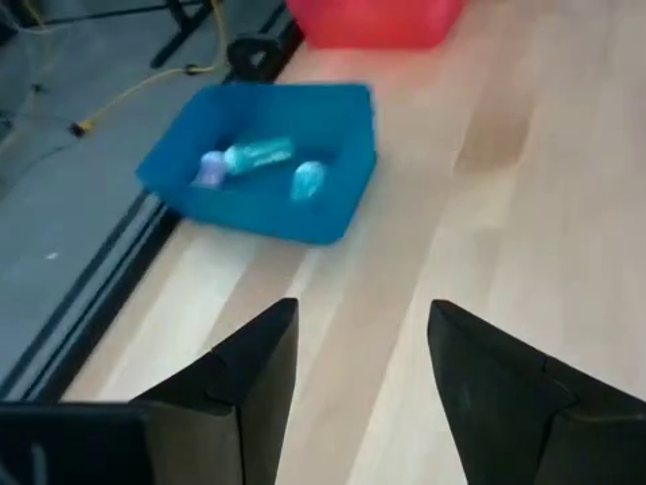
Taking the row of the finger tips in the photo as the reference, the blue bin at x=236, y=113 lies above it.
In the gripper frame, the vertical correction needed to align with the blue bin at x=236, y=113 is 32 mm up.
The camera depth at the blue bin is 436 mm.
